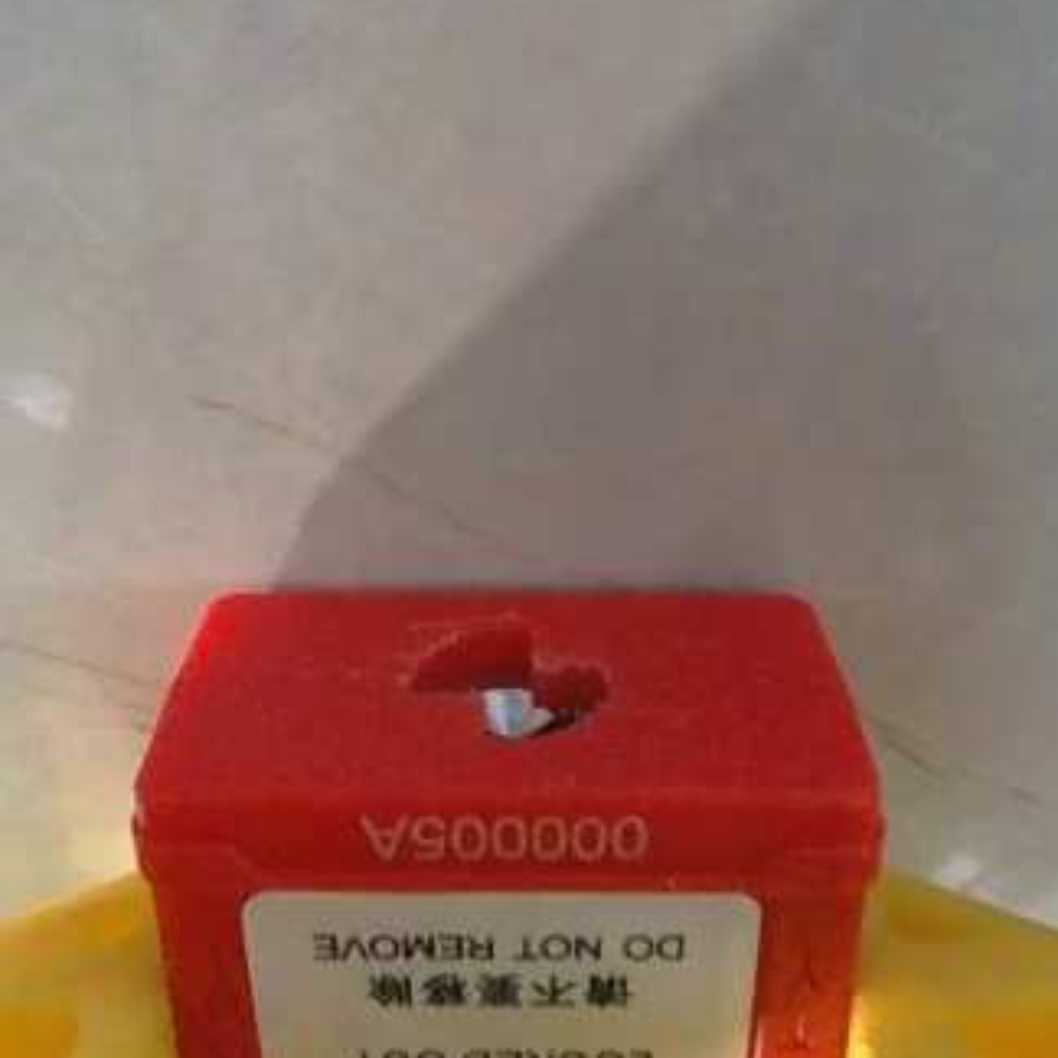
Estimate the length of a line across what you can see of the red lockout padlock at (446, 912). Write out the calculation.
Real span ≈ 3.6 cm
Edge pixels: (158, 912), (860, 912)
Apparent span = 860 - 158 = 702 px
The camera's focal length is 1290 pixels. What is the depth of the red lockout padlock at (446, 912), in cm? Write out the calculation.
Depth = focal length × real span / apparent span = 1290 × 3.6 / 702 = 6.6 cm
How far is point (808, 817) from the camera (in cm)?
6.4
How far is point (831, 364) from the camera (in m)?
0.076
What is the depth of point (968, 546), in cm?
8.1
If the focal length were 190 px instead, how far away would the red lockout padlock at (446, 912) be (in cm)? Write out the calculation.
Depth = focal length × real span / apparent span = 190 × 3.6 / 702 = 1.0 cm
